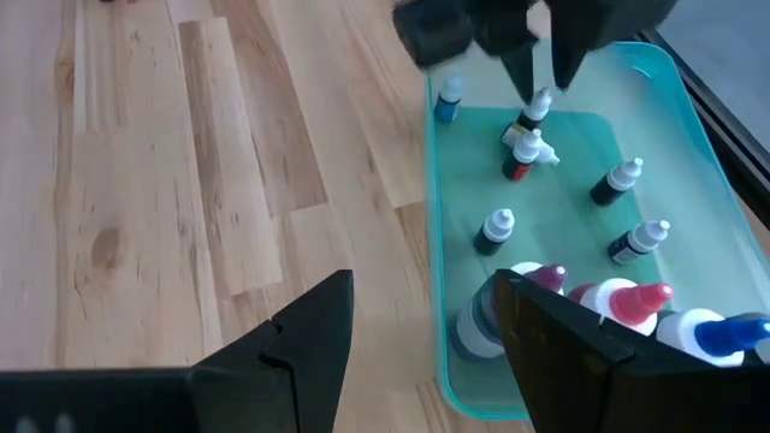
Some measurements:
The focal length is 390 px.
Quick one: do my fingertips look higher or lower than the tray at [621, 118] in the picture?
lower
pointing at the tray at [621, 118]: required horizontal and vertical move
right: 0.194 m; up: 0.017 m
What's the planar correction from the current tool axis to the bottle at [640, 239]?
right: 0.154 m; down: 0.048 m
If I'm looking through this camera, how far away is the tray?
about 0.347 m
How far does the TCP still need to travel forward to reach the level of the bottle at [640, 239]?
about 0.140 m
